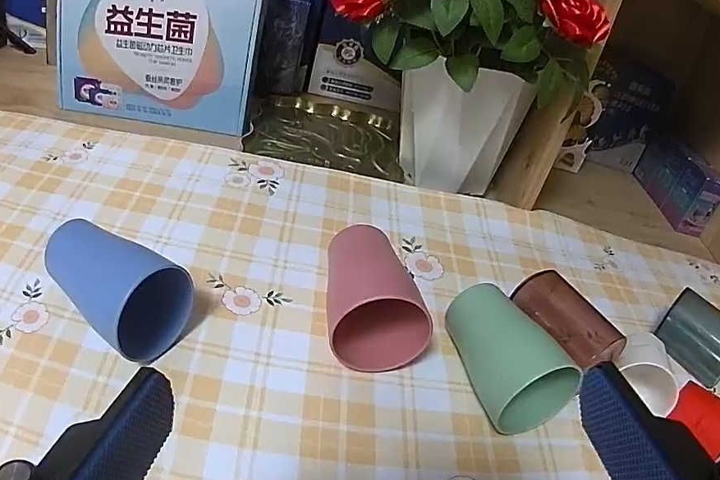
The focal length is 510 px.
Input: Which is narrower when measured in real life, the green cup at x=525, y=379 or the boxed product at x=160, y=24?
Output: The green cup
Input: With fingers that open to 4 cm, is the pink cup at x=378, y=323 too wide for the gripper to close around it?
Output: Yes
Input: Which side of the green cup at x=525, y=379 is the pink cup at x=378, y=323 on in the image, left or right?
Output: Left
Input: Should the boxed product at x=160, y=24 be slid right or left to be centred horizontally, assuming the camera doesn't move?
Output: Right
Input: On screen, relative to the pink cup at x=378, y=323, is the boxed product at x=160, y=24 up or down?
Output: Up
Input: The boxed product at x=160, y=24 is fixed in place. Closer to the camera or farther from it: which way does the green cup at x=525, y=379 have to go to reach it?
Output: Farther
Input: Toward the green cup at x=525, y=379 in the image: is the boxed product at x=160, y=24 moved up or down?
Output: Down
